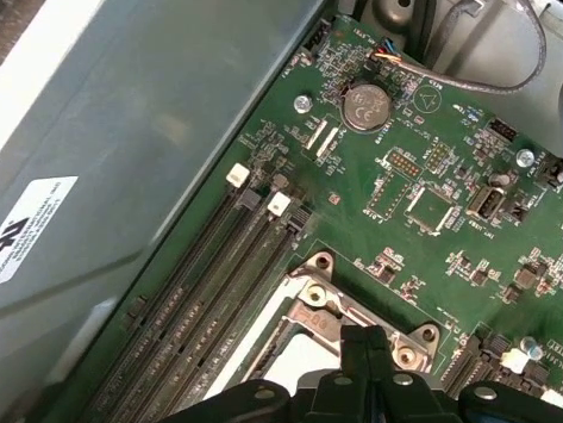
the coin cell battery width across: 2.1 cm
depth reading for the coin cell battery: 20.3 cm
